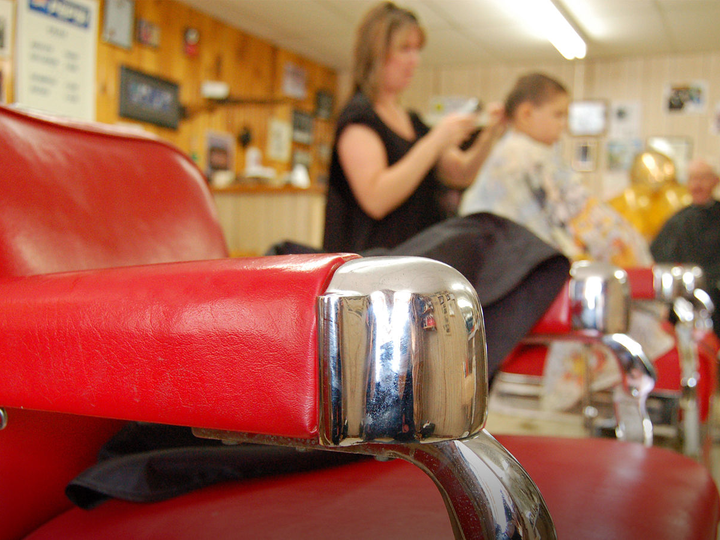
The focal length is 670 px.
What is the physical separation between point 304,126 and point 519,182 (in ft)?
13.7

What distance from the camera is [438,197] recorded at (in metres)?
1.76

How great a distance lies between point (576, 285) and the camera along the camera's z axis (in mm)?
961

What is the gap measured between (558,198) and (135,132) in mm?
1977

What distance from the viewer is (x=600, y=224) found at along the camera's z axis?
8.66 feet

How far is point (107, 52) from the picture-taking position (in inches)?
173

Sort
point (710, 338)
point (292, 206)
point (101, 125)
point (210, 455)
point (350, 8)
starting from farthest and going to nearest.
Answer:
point (350, 8), point (292, 206), point (710, 338), point (101, 125), point (210, 455)

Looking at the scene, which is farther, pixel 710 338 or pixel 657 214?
pixel 657 214

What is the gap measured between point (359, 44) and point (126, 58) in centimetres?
338

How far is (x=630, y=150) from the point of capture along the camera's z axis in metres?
6.25

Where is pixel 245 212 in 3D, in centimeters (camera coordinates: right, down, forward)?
(-56, -28, 328)

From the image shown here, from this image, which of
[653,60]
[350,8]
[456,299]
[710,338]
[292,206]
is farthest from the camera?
[653,60]

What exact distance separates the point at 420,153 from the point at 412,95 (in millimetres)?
5582

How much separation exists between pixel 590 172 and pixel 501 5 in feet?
7.06

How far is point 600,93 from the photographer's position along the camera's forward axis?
6298 millimetres

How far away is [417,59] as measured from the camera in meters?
1.79

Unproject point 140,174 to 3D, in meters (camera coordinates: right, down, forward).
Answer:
(-0.30, -0.13, 0.90)

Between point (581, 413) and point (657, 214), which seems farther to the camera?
point (657, 214)

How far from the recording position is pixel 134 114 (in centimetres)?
462

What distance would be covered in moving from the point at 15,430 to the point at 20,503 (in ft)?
0.23

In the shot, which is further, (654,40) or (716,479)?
(654,40)

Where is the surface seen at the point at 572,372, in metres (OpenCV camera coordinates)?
(0.72, 0.35, 2.24)

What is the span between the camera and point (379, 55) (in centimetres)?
170
